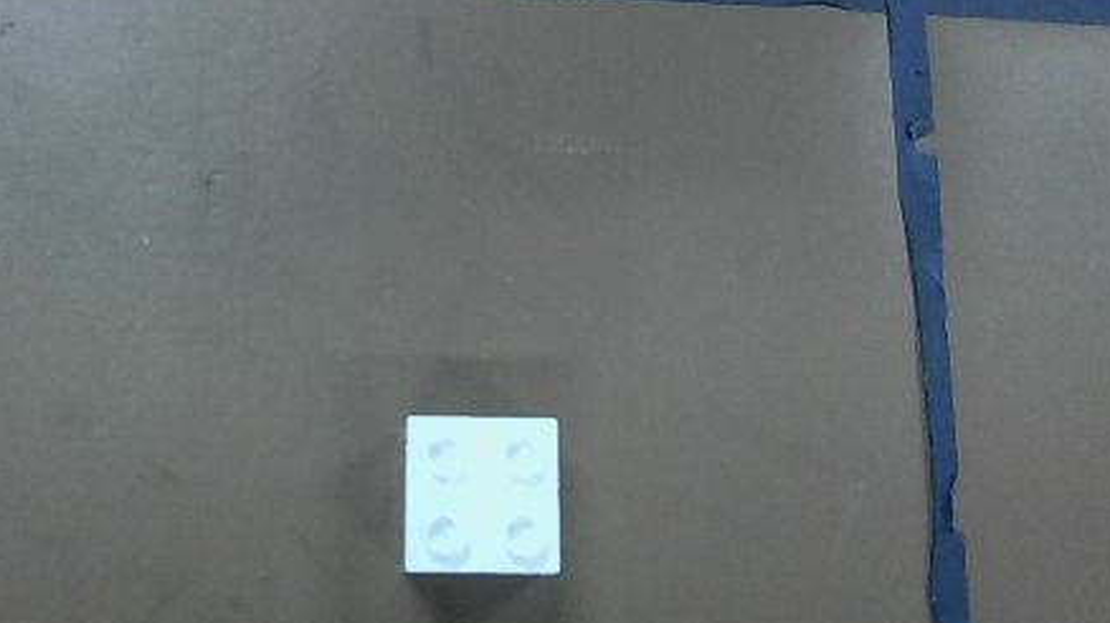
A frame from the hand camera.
Let's figure out how wide the block at pixel (x=482, y=474) is.
3.1 cm
Checking: how far is the block at pixel (x=482, y=474) from my camera right now?
24.2 cm
